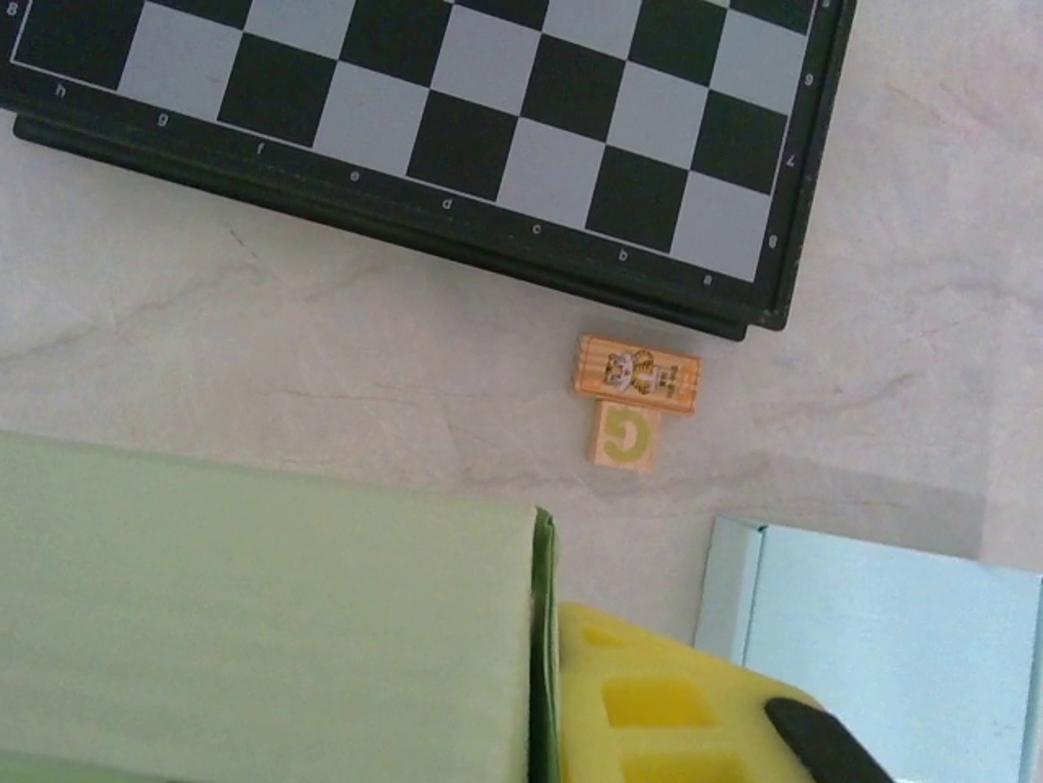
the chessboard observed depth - 281 millimeters
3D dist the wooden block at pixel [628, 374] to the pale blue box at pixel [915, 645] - 178 millimeters
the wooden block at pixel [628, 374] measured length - 59 millimeters
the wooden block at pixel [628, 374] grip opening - 28 millimeters
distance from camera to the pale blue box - 287 millimeters
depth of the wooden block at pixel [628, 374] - 305 millimeters
